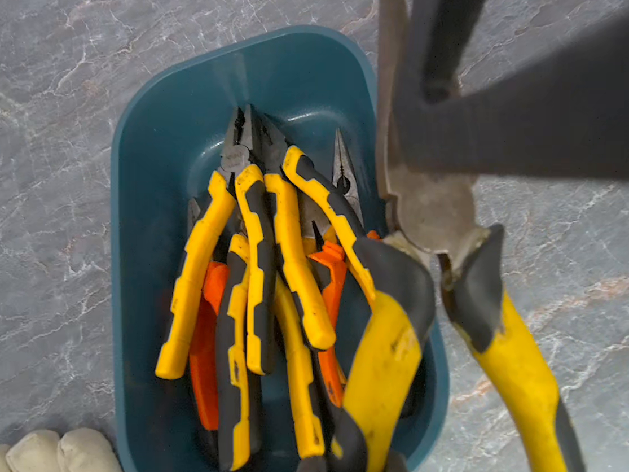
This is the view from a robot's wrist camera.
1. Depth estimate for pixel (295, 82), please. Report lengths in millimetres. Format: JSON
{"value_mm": 271}
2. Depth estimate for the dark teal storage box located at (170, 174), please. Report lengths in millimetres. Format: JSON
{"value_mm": 285}
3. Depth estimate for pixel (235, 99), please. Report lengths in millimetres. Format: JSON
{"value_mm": 278}
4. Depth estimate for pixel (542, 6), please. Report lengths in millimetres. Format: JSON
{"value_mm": 277}
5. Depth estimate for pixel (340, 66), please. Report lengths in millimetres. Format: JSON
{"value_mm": 245}
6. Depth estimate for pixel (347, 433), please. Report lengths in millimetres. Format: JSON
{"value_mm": 71}
